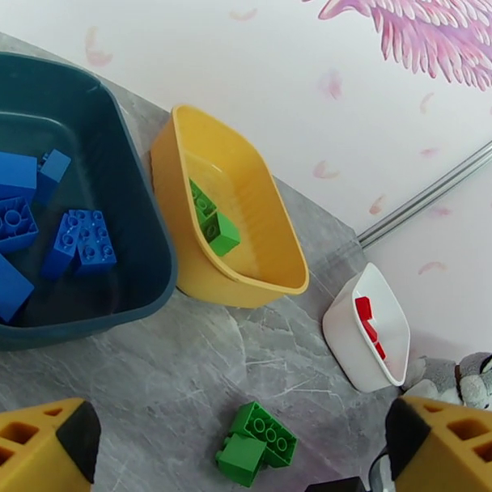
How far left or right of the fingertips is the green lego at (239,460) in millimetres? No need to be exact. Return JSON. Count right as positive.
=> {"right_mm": -6}
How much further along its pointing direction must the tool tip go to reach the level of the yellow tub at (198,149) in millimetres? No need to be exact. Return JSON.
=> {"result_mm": 400}
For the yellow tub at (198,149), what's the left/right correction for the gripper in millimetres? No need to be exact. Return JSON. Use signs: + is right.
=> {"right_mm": -62}
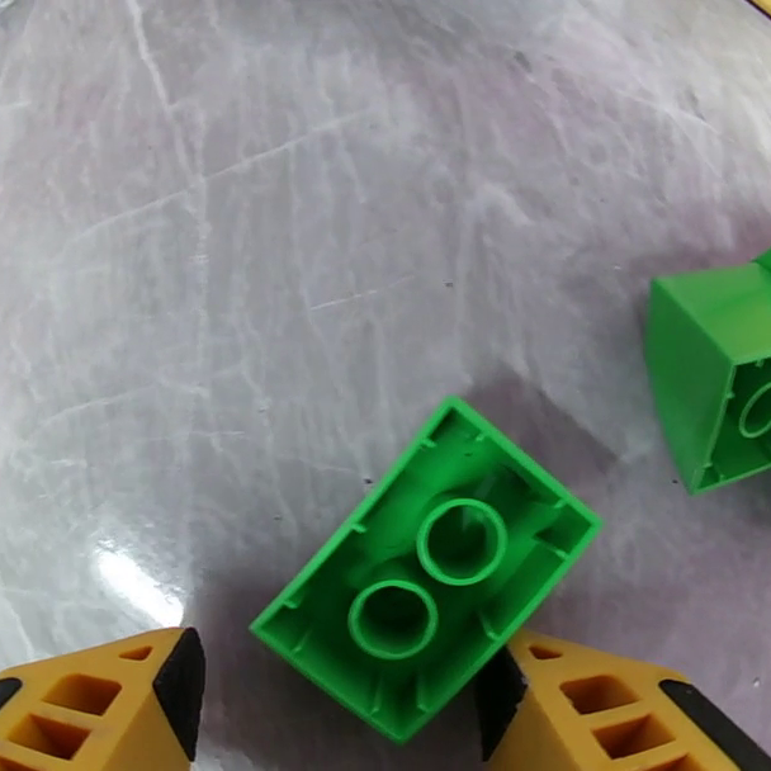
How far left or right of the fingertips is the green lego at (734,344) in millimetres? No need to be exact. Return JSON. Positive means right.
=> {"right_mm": 62}
